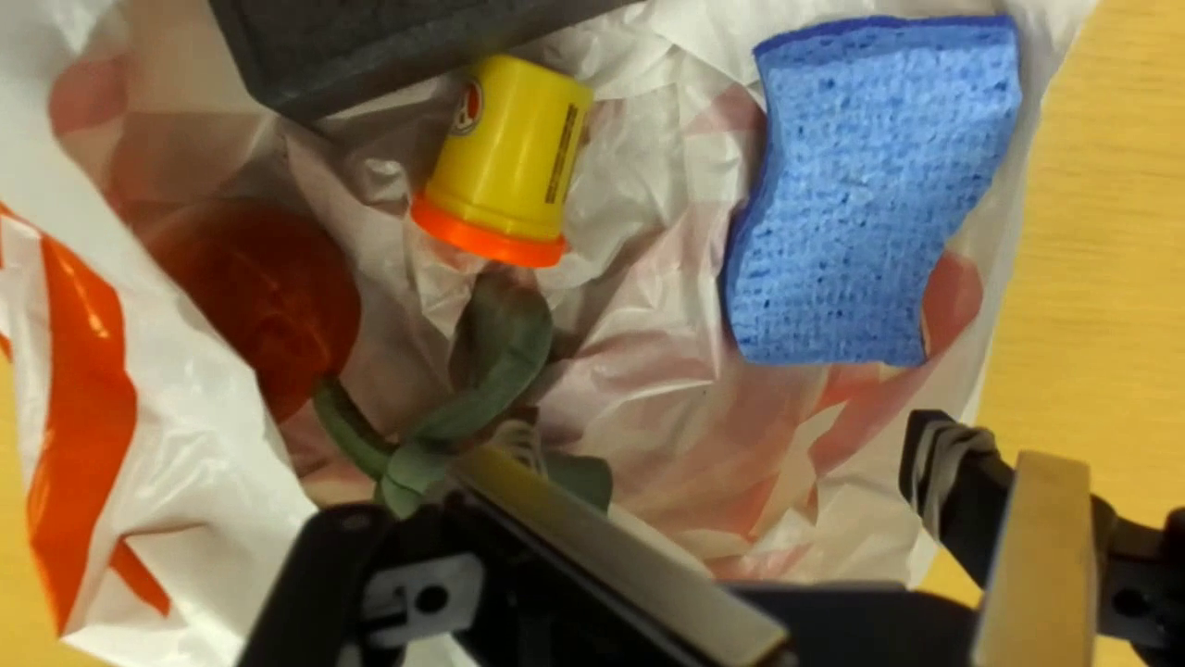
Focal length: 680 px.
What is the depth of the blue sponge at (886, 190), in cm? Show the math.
Real span: about 6.8 cm
Edge pixels: (759, 172), (977, 203)
Span in pixels = sqrt((977 - 759)^2 + (203 - 172)^2) = 220 px
Depth = focal length * real span / span in pixels = 680 * 6.8 / 220 = 21.0 cm
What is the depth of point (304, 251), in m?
0.224
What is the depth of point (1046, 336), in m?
0.275
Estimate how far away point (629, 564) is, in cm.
9.0
